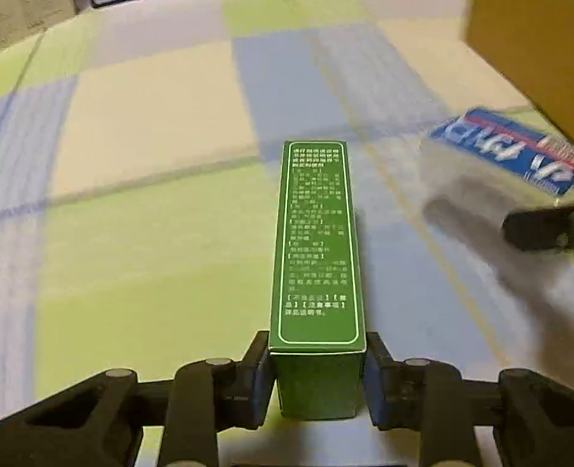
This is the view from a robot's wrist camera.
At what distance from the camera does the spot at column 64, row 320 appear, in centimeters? ~21.6 centimeters
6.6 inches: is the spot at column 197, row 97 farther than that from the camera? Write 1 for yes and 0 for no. 1
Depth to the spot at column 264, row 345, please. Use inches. ~5.3 inches
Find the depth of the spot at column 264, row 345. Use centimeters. ~13.4 centimeters
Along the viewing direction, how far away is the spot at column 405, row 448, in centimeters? ~16.8 centimeters
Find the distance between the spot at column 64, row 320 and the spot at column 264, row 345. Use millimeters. ~137 millimeters
